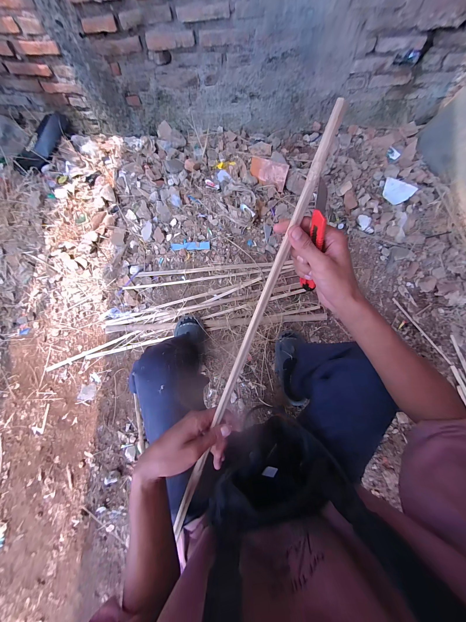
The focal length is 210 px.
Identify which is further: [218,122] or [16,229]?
[218,122]

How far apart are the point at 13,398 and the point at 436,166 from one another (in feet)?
7.62

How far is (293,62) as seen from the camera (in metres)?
1.00

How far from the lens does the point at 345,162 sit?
1.19m

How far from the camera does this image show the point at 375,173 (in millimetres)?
1167

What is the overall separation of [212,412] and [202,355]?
556 millimetres

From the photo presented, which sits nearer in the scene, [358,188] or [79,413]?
[79,413]

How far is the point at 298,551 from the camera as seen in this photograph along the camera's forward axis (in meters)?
0.29

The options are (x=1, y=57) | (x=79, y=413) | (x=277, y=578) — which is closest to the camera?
(x=277, y=578)

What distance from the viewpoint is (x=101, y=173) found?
45.93 inches

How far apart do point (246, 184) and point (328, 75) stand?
2.122 feet

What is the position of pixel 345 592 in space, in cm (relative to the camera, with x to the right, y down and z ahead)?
(12.1, 30.2, 23.0)

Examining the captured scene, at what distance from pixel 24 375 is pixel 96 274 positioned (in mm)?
516

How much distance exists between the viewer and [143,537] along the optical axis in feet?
1.00

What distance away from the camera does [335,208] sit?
3.688ft

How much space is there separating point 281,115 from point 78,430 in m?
1.83

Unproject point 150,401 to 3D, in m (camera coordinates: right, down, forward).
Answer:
(-0.150, 0.164, 0.389)

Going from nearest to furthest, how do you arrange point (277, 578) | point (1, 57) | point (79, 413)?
point (277, 578) → point (79, 413) → point (1, 57)

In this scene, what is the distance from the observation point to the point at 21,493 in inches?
31.13

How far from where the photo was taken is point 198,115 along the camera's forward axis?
1.17 metres

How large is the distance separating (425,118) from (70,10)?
1.74 meters

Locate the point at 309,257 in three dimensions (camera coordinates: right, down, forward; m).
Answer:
(0.103, -0.071, 0.287)

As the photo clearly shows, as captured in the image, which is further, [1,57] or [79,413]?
[1,57]
